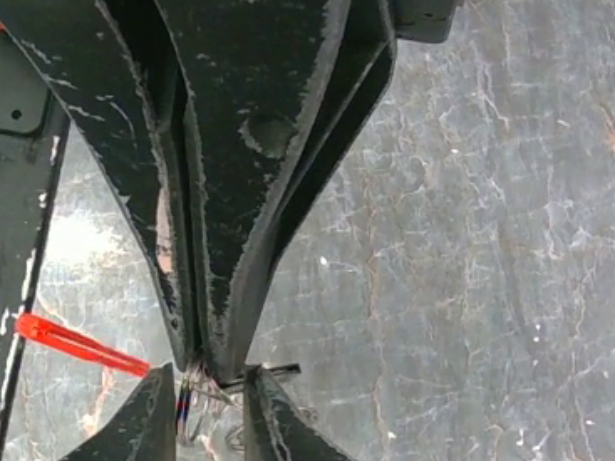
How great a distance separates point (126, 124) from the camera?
4.29 inches

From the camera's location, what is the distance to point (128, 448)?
9.4 cm

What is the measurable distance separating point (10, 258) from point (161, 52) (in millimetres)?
331

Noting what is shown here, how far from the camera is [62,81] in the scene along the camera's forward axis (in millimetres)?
103

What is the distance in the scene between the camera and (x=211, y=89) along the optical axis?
0.096m

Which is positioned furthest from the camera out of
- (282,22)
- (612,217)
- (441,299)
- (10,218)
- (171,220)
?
(612,217)

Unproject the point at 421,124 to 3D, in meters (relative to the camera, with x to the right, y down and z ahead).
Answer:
(0.067, -0.063, 0.458)

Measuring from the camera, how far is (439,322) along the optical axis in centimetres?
42.9

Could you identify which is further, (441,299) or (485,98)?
(485,98)

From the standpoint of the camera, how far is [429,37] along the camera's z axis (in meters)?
0.151

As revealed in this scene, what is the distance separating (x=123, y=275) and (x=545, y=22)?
0.308m

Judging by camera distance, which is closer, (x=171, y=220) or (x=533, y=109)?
(x=171, y=220)

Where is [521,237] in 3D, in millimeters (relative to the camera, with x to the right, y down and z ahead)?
(125, 5, 451)

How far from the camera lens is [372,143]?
1.476 feet

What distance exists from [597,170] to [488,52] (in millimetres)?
98

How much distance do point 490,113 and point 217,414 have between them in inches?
9.72

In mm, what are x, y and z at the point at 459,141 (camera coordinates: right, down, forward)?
(90, -52, 460)

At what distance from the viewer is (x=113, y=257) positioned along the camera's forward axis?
0.407 m

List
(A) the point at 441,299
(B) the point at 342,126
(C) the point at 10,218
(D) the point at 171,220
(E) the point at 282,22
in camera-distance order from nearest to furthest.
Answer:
1. (E) the point at 282,22
2. (D) the point at 171,220
3. (B) the point at 342,126
4. (C) the point at 10,218
5. (A) the point at 441,299

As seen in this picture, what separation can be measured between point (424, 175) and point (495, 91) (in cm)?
7.2

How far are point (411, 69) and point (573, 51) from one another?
0.105m

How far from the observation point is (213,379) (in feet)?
0.515
